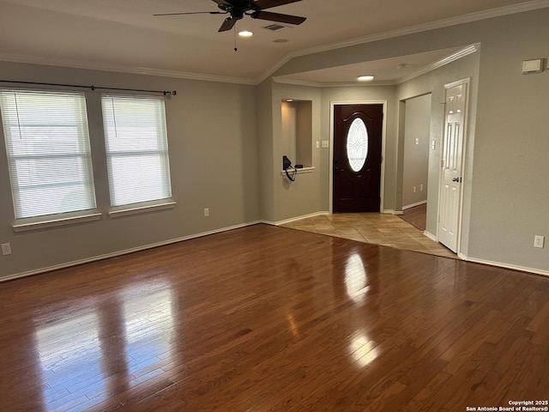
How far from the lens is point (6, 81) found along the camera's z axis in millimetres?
3990

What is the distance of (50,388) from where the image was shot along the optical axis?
230 cm

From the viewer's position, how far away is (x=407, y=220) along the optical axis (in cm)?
664

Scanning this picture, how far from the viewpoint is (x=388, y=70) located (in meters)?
5.48

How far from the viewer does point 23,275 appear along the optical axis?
14.0ft

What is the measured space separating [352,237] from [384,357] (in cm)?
318

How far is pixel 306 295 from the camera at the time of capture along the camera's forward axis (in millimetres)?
3566

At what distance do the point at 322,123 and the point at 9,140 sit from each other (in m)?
4.80

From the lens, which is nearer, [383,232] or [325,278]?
[325,278]

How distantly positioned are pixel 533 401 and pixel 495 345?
57cm

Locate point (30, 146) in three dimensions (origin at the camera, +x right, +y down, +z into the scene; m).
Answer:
(-2.73, -0.67, 4.23)

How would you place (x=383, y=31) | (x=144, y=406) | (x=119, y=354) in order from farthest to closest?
(x=383, y=31), (x=119, y=354), (x=144, y=406)

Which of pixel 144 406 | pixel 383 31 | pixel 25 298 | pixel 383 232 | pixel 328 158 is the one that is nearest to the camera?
pixel 144 406

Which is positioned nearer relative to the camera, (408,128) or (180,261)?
(180,261)

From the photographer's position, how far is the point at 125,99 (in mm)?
4922

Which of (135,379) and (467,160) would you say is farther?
(467,160)

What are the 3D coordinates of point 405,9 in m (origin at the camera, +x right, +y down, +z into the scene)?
(1.28, -1.93, 3.71)

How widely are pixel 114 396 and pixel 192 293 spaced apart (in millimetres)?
1515

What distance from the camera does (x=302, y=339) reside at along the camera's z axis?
278 cm

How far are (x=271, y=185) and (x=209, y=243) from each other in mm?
1555

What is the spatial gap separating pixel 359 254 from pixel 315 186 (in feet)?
8.19

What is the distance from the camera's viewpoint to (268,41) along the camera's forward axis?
191 inches

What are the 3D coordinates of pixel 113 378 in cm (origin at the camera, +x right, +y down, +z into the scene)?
(-101, 108, 238)
